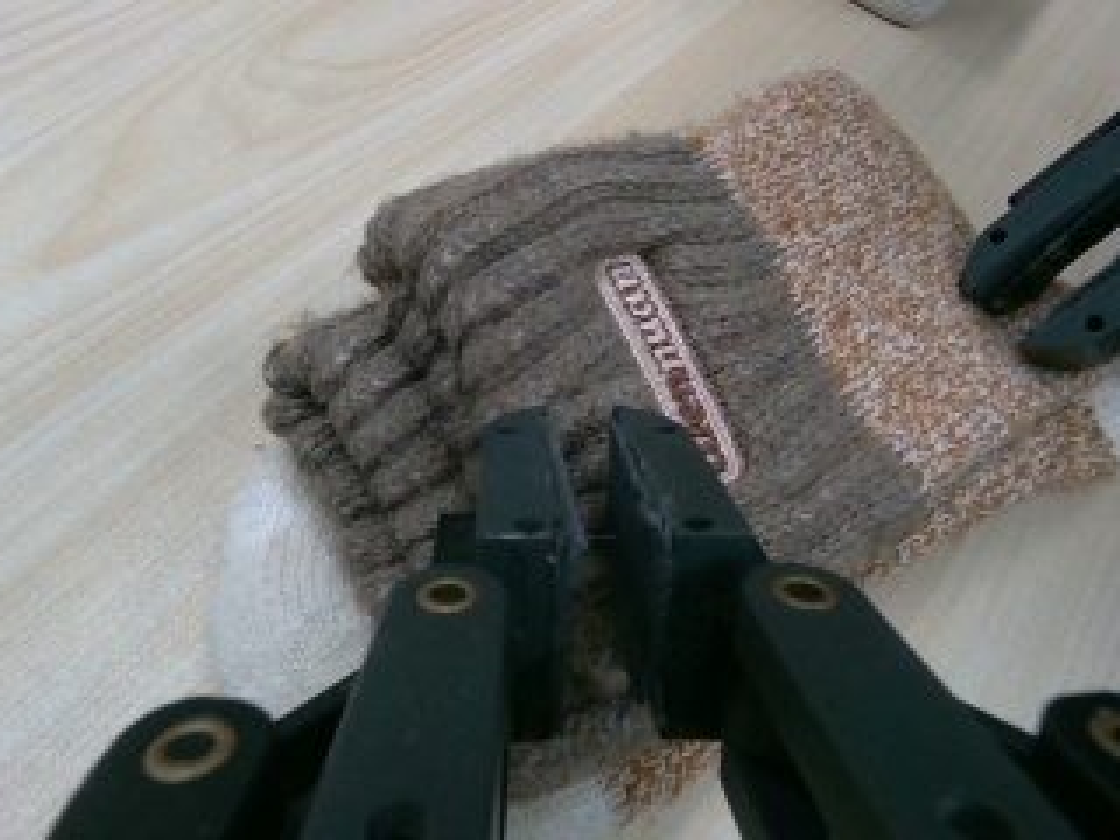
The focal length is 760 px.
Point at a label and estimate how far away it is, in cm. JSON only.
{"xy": [670, 369], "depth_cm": 10.5}
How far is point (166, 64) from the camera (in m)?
0.198
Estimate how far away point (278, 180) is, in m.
0.187
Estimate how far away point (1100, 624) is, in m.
0.174
